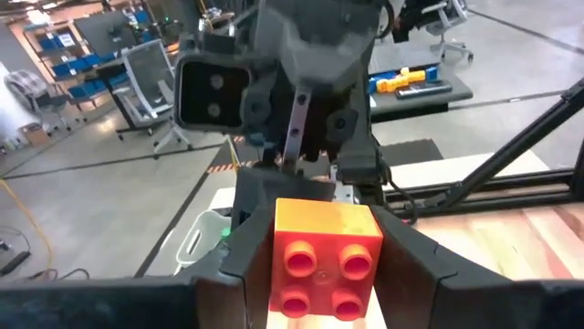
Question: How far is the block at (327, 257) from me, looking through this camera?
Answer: about 8cm

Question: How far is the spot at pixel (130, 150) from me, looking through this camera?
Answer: about 375cm

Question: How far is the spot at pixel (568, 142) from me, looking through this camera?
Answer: about 189cm

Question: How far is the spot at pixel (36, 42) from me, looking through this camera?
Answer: about 465cm

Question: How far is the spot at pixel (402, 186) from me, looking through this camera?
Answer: about 65cm

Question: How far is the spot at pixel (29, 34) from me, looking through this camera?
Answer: about 461cm

